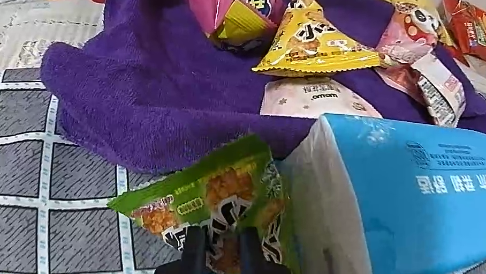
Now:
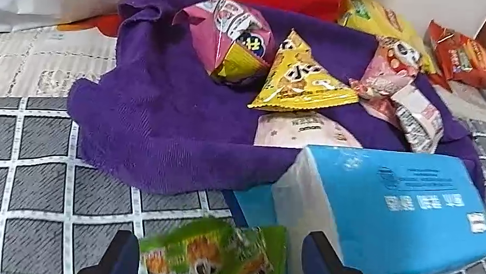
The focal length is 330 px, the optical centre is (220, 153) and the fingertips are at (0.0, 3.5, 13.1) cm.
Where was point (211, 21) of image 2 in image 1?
out of view
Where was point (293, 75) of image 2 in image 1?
[304, 35]
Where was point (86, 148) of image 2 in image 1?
[66, 123]
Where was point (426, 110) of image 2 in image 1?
[448, 81]
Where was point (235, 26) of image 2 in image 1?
out of view
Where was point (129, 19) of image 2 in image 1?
out of view
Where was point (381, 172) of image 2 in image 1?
[410, 148]
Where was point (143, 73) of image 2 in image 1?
[130, 36]
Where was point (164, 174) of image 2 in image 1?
[153, 150]
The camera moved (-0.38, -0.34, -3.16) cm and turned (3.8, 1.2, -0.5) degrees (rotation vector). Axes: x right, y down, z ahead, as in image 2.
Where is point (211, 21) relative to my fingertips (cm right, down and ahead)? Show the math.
In image 1: out of view, so can't triangulate
Depth ≈ 23.0 cm
Right of the camera ≈ -0.7 cm
Down from the camera ≈ -9.8 cm
Offset = (right, down, depth) − fingertips = (-0.7, -9.8, 23.0) − (0.0, 3.5, 13.1) = (-0.7, -13.3, 9.9) cm
Between the fingers? no
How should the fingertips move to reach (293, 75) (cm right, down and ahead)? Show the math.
In image 1: (304, 35)
Lens distortion: too large to triangulate
Depth ≈ 21.9 cm
Right of the camera ≈ 5.0 cm
Down from the camera ≈ -5.4 cm
Offset = (right, down, depth) − fingertips = (5.0, -5.4, 21.9) − (0.0, 3.5, 13.1) = (5.0, -8.9, 8.8) cm
Between the fingers? no
